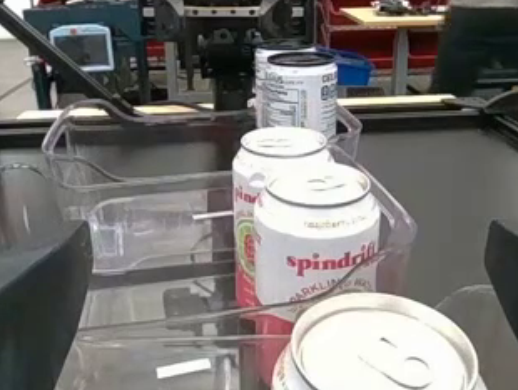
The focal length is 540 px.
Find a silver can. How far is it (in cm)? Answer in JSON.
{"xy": [376, 382], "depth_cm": 15.6}
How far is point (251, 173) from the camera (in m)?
0.309
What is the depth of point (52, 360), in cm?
8.9
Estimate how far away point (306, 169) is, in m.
0.291
